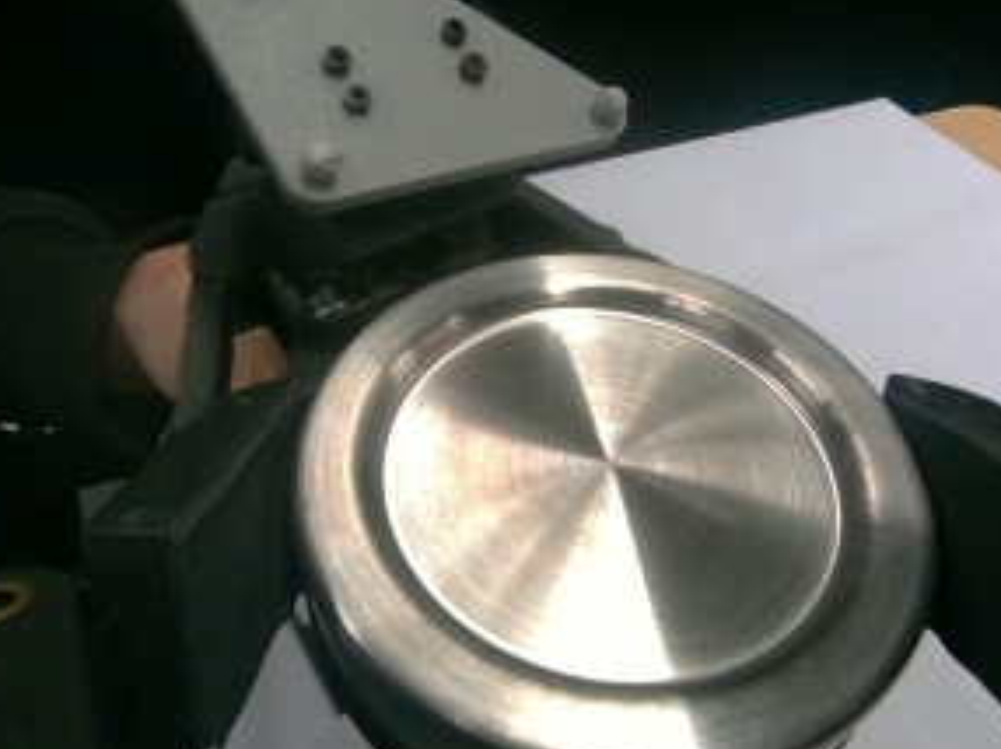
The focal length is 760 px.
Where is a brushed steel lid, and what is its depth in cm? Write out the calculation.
Position in the image: (614, 509)
Edges: (302, 525), (929, 525)
Size in the image = 929 − 302 = 627 px
Real size ≈ 6.4 cm
Distance from the camera = focal length × real size ÷ size in the image = 760 × 6.4 ÷ 627 = 7.8 cm
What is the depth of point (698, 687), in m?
0.07
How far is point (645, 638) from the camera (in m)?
0.07
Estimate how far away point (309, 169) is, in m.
0.11
